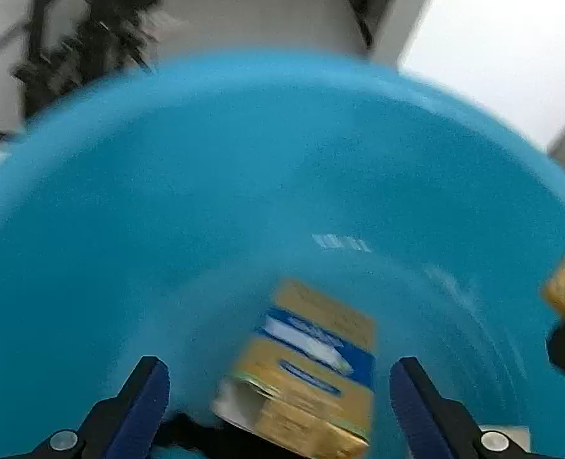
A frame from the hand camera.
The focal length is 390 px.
Measure the straight-line distance from the gold-and-blue cigarette pack seen at (302, 370) to the blue basin seen at (39, 276). (in cm) Roughly is fine. Just the number. Answer: 10
which one is more distant the spot at pixel (536, 157) or the blue basin seen at (39, 276) Answer: spot at pixel (536, 157)
What's the 3D distance the spot at pixel (396, 59) to the spot at pixel (124, 136), in cm? Roughly is fine. Just the number. Answer: 142
